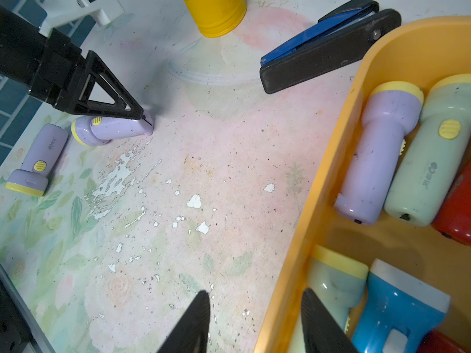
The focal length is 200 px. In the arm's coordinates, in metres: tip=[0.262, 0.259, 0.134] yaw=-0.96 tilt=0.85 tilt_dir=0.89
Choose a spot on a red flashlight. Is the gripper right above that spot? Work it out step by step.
Red flashlight: pixel (464, 211)
Spot straight below the gripper: (271, 286)
Error right in the image ≈ 0.140 m
Error up in the image ≈ 0.048 m
Image right, in the arm's axes = (cos(yaw), sin(yaw)) = (cos(-0.96), sin(-0.96)) = (0.574, -0.819)
Image up, in the arm's axes = (-sin(yaw), cos(yaw)) = (0.819, 0.574)
Move = error right × image right + error up × image up = 0.140 × (0.574, -0.819) + 0.048 × (0.819, 0.574) = (0.120, -0.087) m
Target = tip + move = (0.262, 0.259) + (0.120, -0.087) = (0.382, 0.172) m
Distance to move = √(0.120² + (-0.087)²) = 0.148 m
Lined up (within 0.02 m)? 0.148 ≥ 0.02, so no
